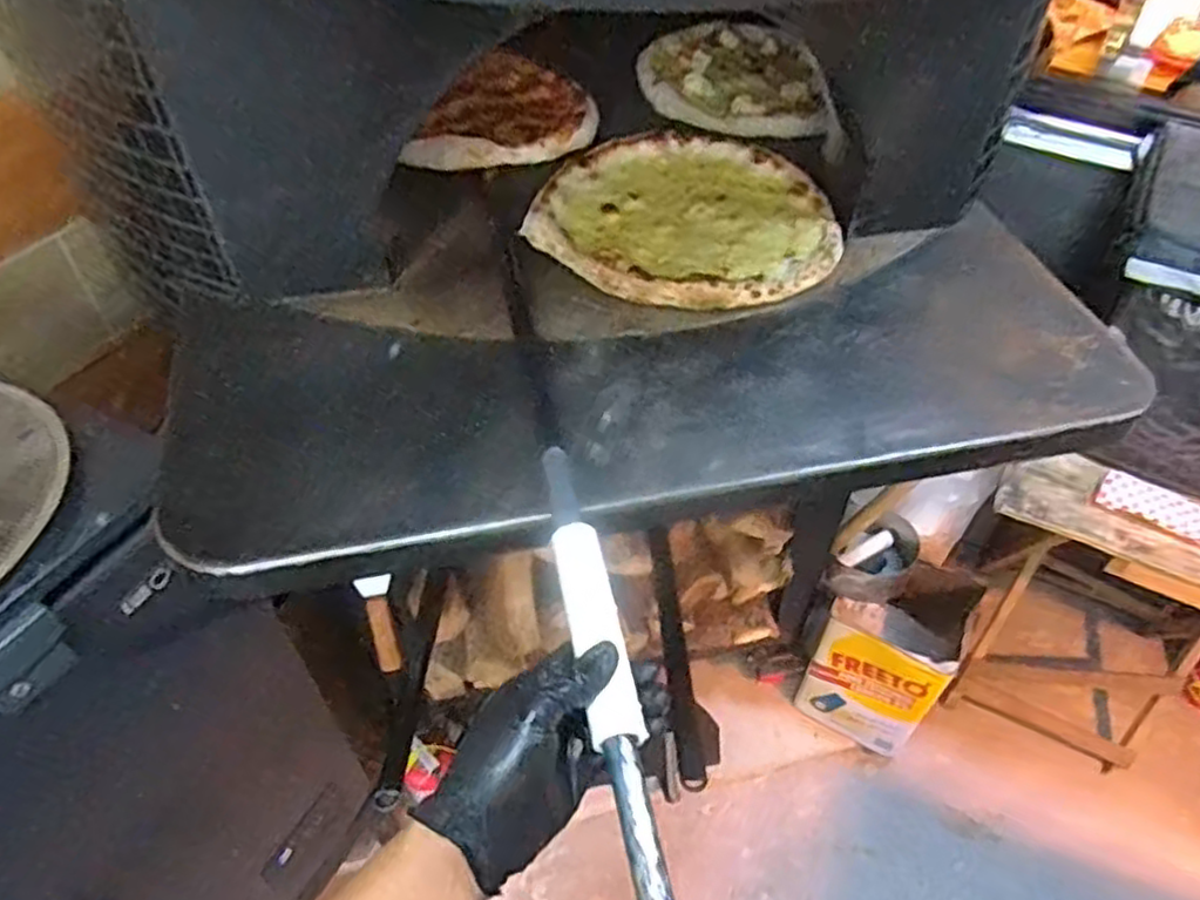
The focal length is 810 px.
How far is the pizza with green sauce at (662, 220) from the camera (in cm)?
82.4
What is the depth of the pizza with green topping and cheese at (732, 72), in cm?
104.9
